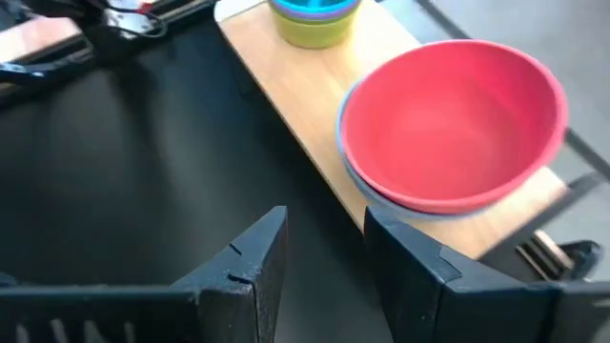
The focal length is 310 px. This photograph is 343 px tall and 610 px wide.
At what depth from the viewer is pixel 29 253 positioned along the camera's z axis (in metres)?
0.436

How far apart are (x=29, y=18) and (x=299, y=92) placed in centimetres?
63.7

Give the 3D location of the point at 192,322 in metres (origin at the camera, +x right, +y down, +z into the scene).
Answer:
(-0.013, 0.017, 0.035)

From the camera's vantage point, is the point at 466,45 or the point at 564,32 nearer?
the point at 466,45

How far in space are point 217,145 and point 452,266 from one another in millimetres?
470

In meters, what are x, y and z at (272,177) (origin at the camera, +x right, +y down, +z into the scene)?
(-0.049, 0.009, 0.474)

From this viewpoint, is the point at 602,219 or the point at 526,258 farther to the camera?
the point at 602,219

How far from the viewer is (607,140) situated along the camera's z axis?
1415mm

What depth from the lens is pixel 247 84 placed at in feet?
1.790

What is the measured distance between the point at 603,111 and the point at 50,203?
2114mm

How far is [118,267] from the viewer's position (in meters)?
0.426

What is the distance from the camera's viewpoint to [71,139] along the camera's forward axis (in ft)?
1.675

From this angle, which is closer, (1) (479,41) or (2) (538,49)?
(1) (479,41)

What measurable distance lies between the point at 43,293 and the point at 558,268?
20.73 inches

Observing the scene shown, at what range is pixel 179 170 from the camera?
1.584ft

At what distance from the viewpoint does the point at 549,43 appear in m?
1.653

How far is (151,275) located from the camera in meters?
0.420
